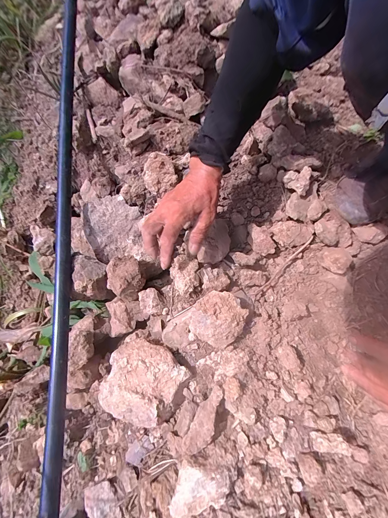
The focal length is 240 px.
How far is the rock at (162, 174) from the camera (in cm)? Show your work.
Edge pixels: (158, 152), (158, 198)
Actual span ≈ 8.9 cm
Span in the image = 198 - 152 = 46 px
Depth = focal length × actual span / span in the image = 240 × 8.9 / 46 = 46.4 cm
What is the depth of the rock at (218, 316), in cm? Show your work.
Edge pixels: (234, 295), (202, 341)
Actual span ≈ 9.3 cm
Span in the image = √((234 - 202)² + (341 - 295)²) = 56 px
Depth = focal length × actual span / span in the image = 240 × 9.3 / 56 = 39.9 cm
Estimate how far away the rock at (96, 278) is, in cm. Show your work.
Edge pixels: (92, 258), (92, 300)
Actual span ≈ 8.2 cm
Span in the image = 300 - 258 = 42 px
Depth = focal length × actual span / span in the image = 240 × 8.2 / 42 = 46.9 cm
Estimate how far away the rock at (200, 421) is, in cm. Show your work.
Edge pixels: (220, 387), (187, 454)
Actual span ≈ 11.2 cm
Span in the image = √((220 - 187)² + (454 - 387)²) = 75 px
Depth = focal length × actual span / span in the image = 240 × 11.2 / 75 = 35.8 cm
